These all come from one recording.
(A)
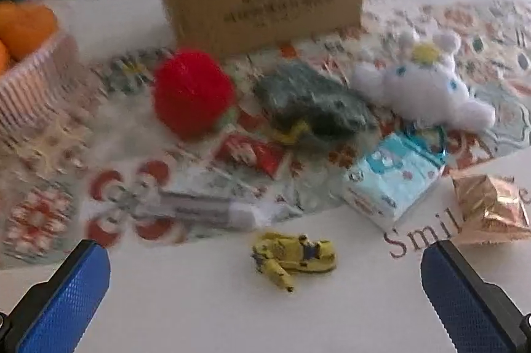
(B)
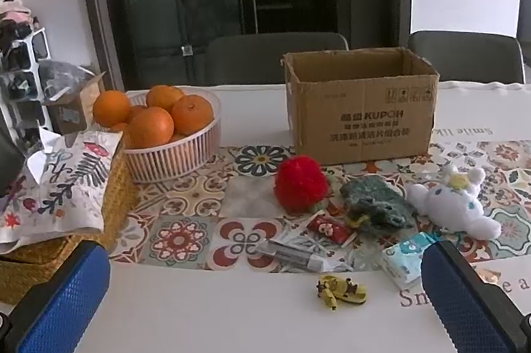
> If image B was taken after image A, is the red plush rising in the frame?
No.
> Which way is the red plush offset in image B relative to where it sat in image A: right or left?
Right.
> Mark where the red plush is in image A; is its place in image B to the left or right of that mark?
Right.
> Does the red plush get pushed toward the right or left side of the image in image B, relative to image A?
Right.
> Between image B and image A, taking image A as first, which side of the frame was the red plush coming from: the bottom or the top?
The top.
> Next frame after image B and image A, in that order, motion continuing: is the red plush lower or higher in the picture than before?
Higher.
